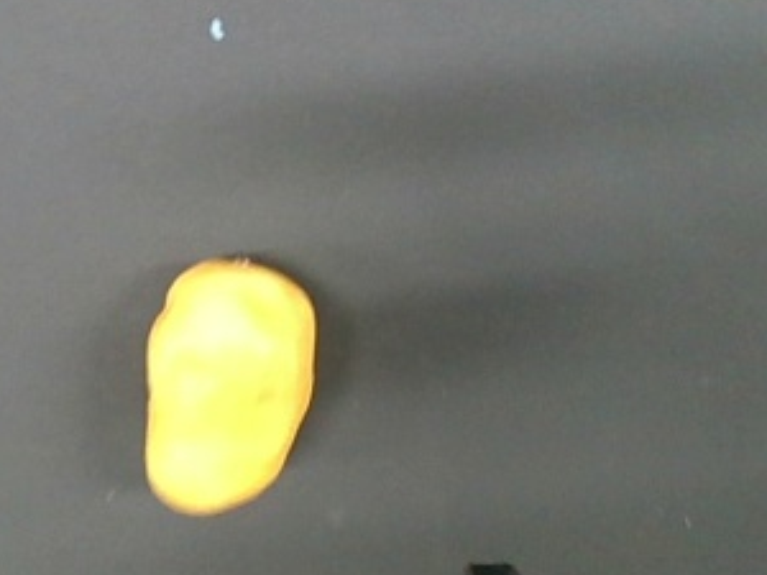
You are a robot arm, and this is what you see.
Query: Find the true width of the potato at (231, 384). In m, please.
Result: ~0.061 meters
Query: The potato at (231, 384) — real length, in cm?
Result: ~8.9 centimeters
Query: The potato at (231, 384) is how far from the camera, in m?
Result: ~0.337 meters
